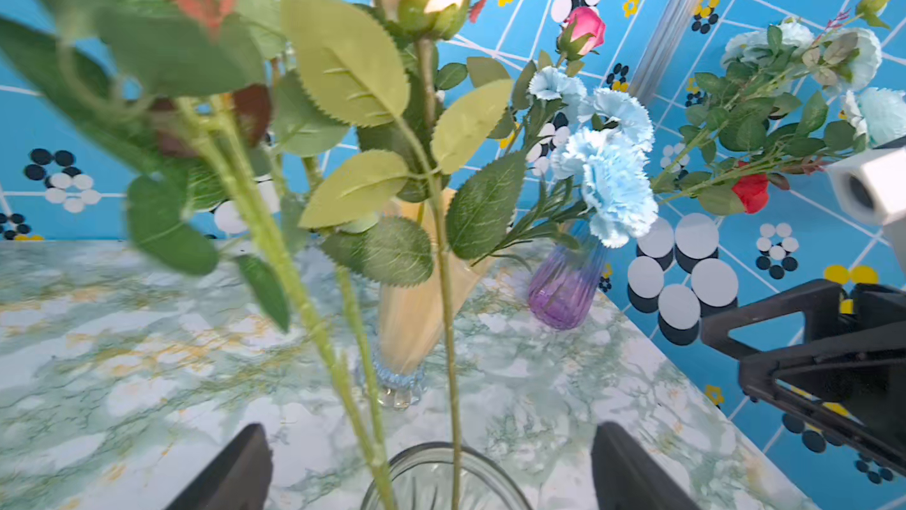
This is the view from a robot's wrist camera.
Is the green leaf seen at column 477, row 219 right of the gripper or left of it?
right
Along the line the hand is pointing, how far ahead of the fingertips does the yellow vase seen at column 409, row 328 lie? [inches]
11.4
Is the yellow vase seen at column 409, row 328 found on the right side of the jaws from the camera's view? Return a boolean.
False
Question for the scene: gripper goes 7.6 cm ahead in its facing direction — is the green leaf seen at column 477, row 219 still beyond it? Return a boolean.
True
